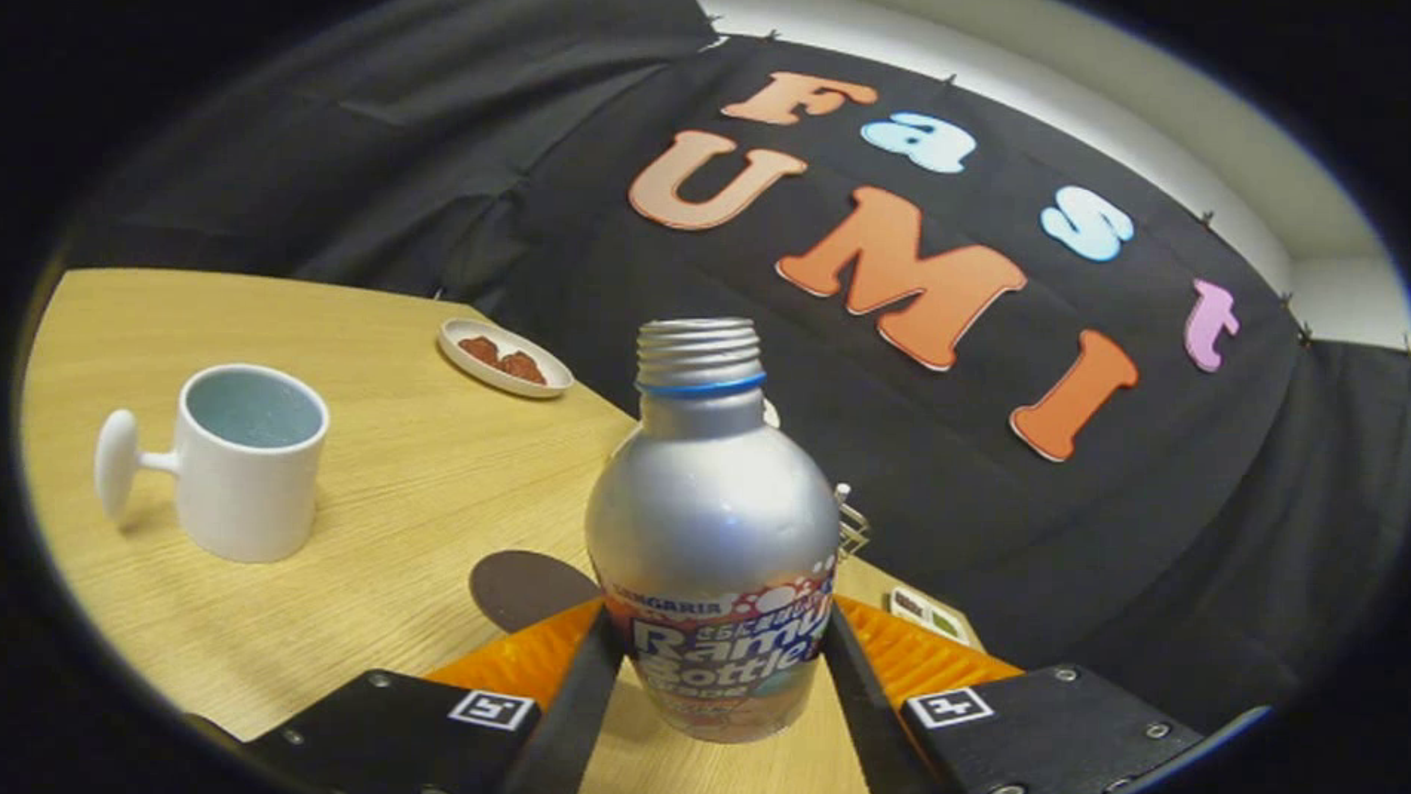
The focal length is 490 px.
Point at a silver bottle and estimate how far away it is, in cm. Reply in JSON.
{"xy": [712, 524], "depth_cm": 9.8}
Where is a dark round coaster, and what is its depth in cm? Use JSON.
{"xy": [527, 583], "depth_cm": 27.7}
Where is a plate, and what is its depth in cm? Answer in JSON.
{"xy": [462, 328], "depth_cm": 56.4}
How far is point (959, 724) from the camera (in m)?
0.065
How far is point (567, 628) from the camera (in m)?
0.124
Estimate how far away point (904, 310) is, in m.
0.694
